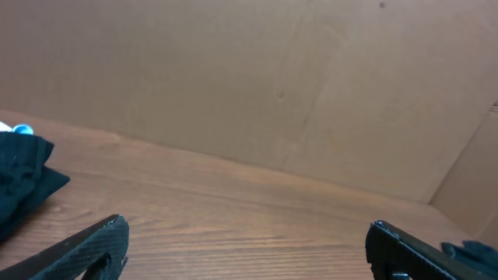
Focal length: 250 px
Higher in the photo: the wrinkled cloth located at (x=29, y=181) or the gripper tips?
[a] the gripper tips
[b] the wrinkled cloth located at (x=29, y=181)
b
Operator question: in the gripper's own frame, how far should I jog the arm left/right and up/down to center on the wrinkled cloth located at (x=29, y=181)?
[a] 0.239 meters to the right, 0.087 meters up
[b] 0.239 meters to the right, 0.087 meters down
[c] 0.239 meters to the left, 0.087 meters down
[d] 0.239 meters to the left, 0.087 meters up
c
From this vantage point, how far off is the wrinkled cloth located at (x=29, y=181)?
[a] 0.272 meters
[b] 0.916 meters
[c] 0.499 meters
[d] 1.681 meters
a
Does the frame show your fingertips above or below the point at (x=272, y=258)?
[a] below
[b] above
b
